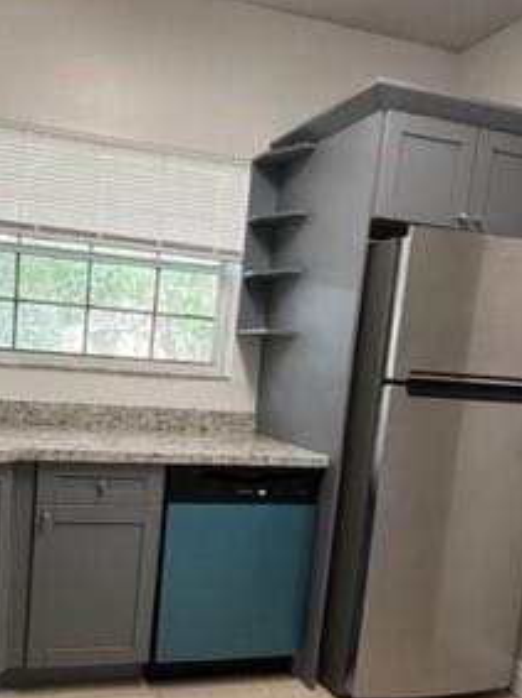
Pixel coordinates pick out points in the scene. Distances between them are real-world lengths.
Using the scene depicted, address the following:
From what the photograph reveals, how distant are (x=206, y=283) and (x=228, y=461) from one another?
0.97 meters

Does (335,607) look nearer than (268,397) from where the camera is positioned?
Yes

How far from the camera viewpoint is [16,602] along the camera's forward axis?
2139 mm

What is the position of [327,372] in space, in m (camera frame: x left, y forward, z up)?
(-0.23, 2.63, -0.10)

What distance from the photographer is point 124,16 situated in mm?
2860

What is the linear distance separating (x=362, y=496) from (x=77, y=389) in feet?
3.97

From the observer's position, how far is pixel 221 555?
2.42 metres

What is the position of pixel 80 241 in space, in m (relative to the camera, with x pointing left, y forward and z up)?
(0.75, 2.82, 0.43)

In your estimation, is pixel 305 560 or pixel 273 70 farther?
pixel 273 70

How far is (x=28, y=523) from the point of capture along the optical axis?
2154 mm

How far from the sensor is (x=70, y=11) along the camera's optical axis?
277cm

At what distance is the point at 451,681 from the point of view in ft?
8.31

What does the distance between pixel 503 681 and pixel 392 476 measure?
1.01 m

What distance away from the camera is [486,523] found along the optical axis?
2.56 meters

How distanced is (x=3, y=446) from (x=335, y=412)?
1186 millimetres

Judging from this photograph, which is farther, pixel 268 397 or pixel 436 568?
pixel 268 397

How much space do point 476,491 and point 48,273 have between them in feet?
6.00

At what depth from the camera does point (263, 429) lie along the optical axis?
10.1 ft

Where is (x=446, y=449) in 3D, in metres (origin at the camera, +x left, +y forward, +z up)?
(-0.62, 2.48, -0.36)

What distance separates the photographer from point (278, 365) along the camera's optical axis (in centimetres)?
300

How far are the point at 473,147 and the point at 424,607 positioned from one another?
1.63m
